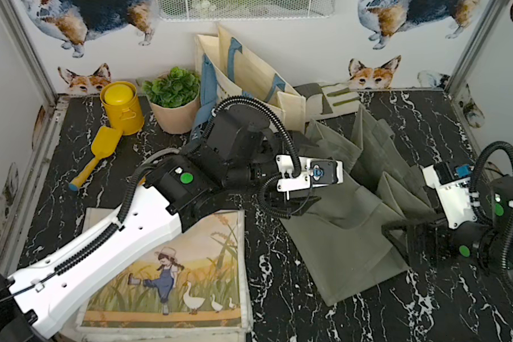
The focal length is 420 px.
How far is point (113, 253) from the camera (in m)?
0.45
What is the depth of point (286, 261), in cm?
91.8
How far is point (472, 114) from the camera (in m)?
1.21
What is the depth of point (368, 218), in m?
0.69
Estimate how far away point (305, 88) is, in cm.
124.2
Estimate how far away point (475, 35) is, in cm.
112.4
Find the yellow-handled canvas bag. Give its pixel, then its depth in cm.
(198, 283), 85.0 cm
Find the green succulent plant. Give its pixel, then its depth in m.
(179, 87), 1.050 m
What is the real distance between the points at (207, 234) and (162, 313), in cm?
18.2
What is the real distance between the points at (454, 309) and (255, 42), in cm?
76.8
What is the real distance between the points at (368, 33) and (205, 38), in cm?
44.2
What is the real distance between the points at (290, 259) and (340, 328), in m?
0.17
